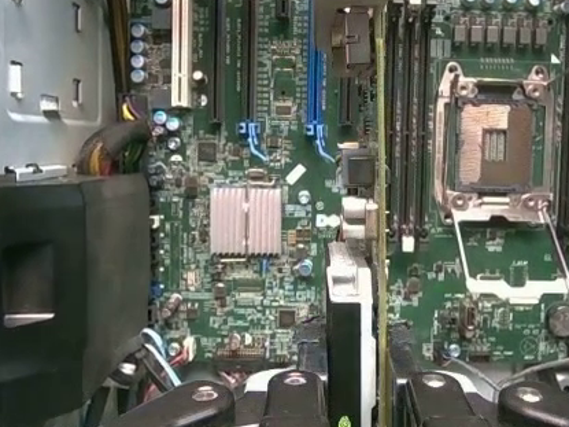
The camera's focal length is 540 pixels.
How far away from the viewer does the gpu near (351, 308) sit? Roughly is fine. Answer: approx. 13 centimetres
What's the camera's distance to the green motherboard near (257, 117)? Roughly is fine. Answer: approx. 34 centimetres
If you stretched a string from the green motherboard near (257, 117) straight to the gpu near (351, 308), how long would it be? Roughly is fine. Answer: approx. 23 centimetres
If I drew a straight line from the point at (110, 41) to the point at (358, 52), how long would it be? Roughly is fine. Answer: approx. 24 centimetres
